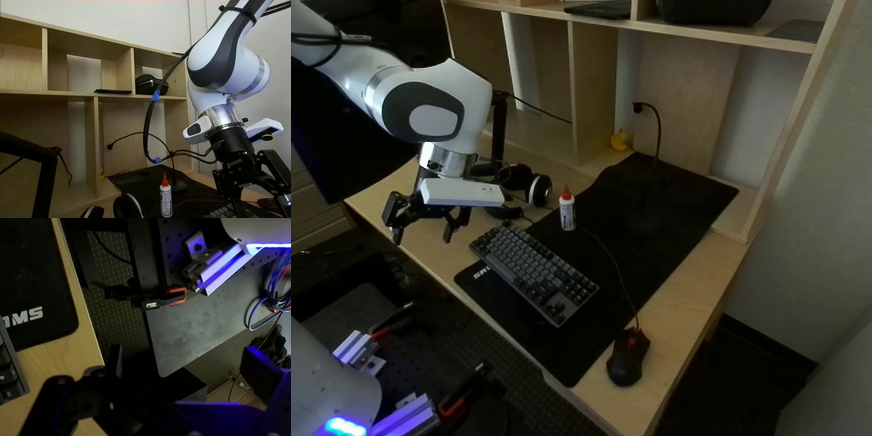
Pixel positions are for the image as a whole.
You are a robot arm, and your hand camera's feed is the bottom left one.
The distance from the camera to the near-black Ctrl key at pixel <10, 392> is 255 millimeters.
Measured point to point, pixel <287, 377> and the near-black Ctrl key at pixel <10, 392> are 272 millimeters apart.
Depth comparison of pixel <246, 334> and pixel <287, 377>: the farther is pixel <246, 334>.
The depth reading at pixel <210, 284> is 359 millimeters.
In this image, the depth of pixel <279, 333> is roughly 2248 millimeters.
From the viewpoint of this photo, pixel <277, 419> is 78 millimeters away.
